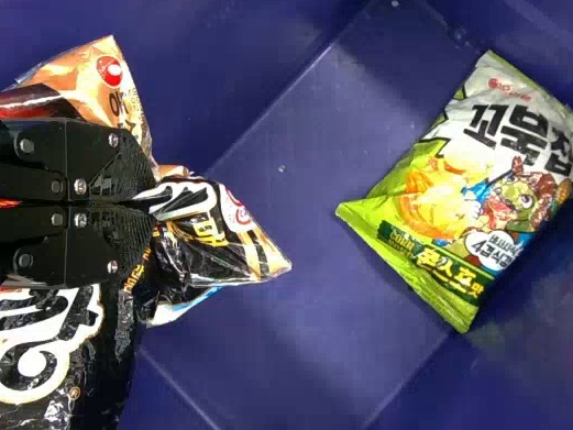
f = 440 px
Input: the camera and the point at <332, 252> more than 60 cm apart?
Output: nope
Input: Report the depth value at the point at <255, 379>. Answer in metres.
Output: Around 0.305 m.
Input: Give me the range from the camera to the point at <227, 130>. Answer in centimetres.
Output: Somewhere near 29.9 cm.
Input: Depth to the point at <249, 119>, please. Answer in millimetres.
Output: Roughly 309 mm.
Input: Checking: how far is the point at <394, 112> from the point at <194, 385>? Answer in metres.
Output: Roughly 0.240 m in a straight line.
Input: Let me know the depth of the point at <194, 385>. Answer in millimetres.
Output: The depth is 309 mm.
